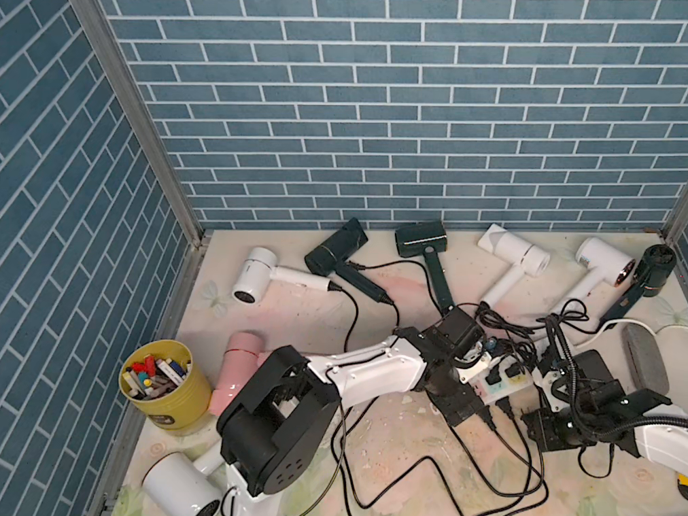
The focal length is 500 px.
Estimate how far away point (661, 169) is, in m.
1.13
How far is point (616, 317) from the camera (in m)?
1.05
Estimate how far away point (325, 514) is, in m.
0.83
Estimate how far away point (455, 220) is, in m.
1.25
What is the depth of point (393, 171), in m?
1.13
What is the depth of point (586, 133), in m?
1.05
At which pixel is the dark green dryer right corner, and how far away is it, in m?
(650, 275), 1.068 m
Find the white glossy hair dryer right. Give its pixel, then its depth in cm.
(602, 261), 112.5 cm
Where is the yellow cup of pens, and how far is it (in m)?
(162, 379), 0.876 m
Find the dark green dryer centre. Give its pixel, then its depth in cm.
(428, 238), 114.1 cm
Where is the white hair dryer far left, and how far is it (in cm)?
(261, 267), 109.3 cm
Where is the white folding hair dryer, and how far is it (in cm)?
(526, 258), 111.3 cm
